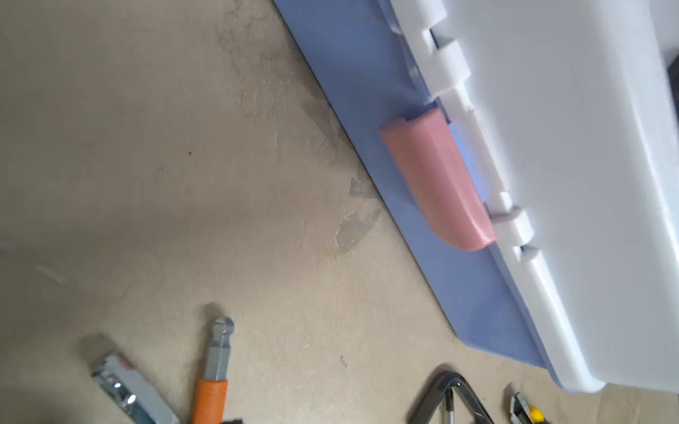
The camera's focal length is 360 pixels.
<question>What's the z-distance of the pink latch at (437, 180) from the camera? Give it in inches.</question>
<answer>It's roughly 5.1 in from the lens.</answer>
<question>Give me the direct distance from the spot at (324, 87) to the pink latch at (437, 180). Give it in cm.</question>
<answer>Roughly 7.9 cm in a straight line.</answer>
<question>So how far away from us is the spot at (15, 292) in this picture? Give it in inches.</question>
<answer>Somewhere near 4.9 in.</answer>
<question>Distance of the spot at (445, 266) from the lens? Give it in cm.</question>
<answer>Its depth is about 18.5 cm.</answer>
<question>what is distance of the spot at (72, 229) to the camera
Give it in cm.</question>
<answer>Close to 13.2 cm.</answer>
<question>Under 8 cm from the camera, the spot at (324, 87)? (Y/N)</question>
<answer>N</answer>
